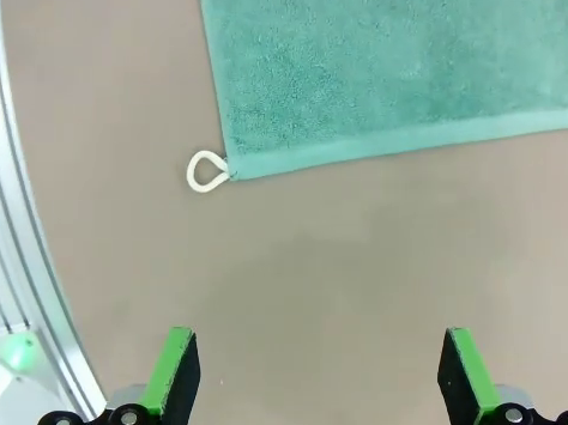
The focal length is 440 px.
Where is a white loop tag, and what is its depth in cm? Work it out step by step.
Pixel: (203, 188)
Edge pixels: (207, 151), (207, 192)
Apparent size = 192 - 151 = 41 px
True size ~ 2.9 cm
Distance = focal length * true size / apparent size = 440 * 2.9 / 41 = 31.1 cm
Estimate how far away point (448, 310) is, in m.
0.383
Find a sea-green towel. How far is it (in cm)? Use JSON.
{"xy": [360, 44], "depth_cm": 29.7}
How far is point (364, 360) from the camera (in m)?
0.379
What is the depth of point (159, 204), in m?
0.302
